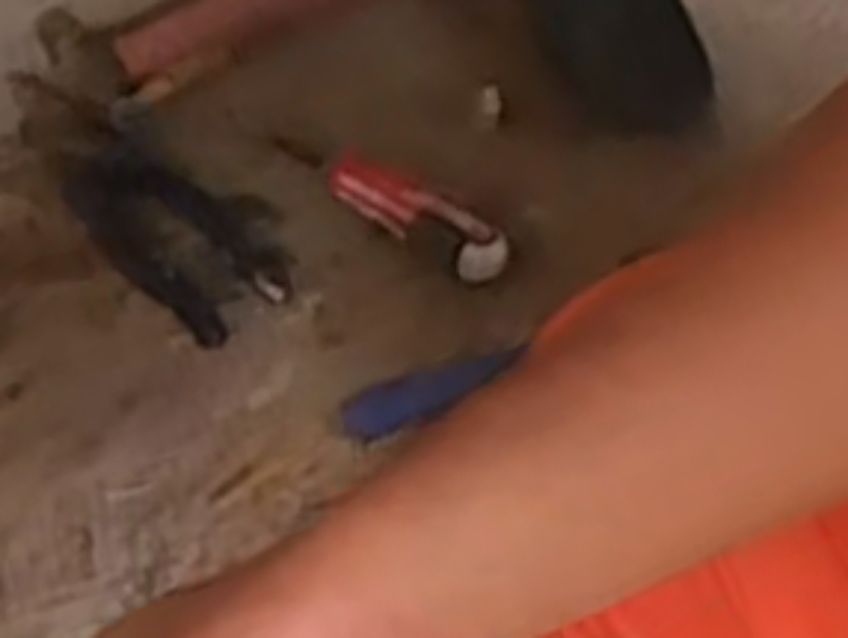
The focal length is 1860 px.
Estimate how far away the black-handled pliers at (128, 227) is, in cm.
94.4
